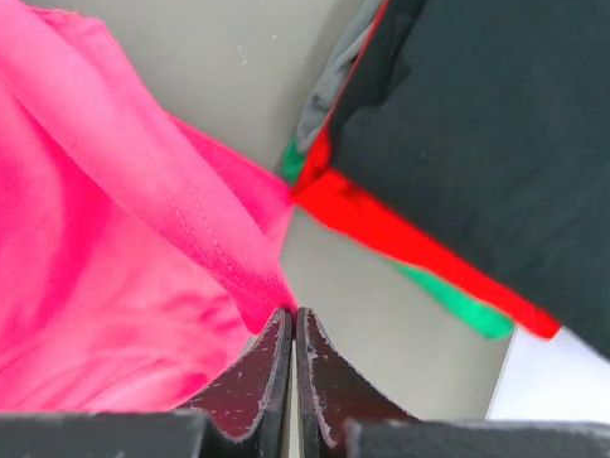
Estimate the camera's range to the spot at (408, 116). 25 centimetres
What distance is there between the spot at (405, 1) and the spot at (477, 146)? 9 centimetres
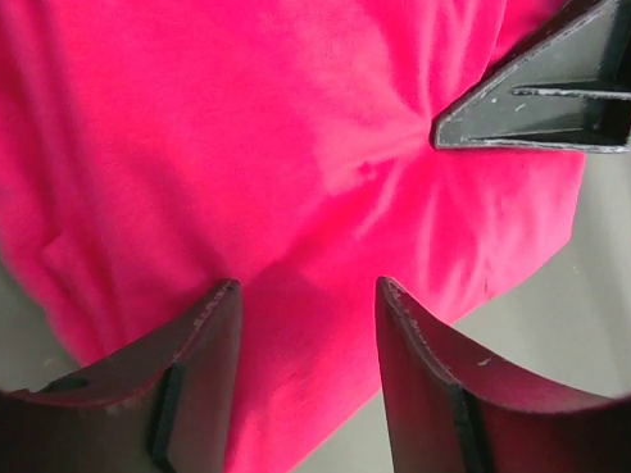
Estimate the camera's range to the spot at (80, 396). 6 centimetres
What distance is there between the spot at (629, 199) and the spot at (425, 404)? 39 centimetres
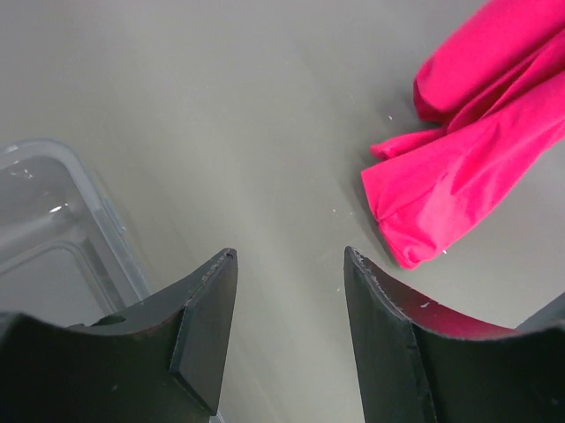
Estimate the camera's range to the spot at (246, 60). 46 centimetres
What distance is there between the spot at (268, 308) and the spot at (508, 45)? 36 centimetres
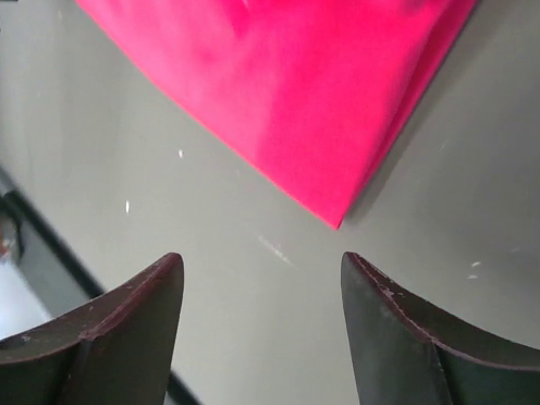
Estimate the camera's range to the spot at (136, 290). 10 centimetres
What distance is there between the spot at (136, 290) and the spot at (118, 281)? 29 centimetres
